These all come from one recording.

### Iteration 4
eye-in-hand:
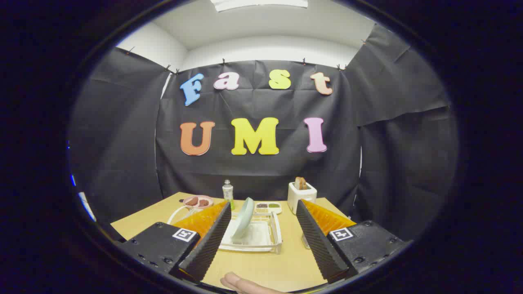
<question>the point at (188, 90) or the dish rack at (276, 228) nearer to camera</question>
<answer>the dish rack at (276, 228)</answer>
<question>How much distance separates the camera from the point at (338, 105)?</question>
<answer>0.927 m</answer>
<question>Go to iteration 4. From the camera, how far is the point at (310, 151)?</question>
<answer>0.941 m</answer>
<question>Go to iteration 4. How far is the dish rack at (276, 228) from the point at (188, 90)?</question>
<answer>1.299 m</answer>

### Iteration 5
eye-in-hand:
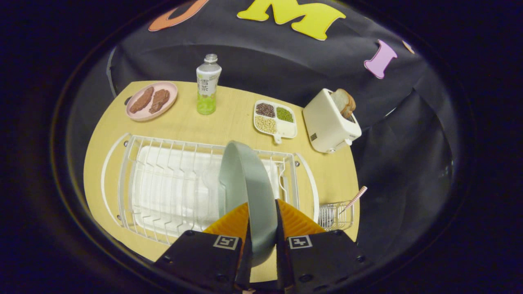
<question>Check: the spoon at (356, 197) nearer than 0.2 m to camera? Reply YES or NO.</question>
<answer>NO</answer>
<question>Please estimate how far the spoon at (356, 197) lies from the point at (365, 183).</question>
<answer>0.699 m</answer>
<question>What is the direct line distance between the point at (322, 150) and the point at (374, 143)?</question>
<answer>0.634 m</answer>

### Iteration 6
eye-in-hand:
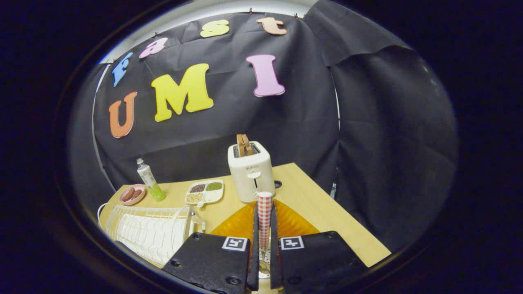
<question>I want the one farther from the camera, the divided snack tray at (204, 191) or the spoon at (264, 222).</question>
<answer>the divided snack tray</answer>
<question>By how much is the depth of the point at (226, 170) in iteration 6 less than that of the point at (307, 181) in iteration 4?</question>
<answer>0.269 m</answer>
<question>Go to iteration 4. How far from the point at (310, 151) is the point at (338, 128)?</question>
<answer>0.342 m</answer>
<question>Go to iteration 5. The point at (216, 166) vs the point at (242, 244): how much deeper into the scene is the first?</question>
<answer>0.242 m</answer>
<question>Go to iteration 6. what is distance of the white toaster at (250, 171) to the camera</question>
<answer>0.335 m</answer>
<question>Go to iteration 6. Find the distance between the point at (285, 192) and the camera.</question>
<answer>0.426 m</answer>
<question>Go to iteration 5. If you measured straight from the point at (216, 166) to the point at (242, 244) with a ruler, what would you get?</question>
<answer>0.264 m</answer>
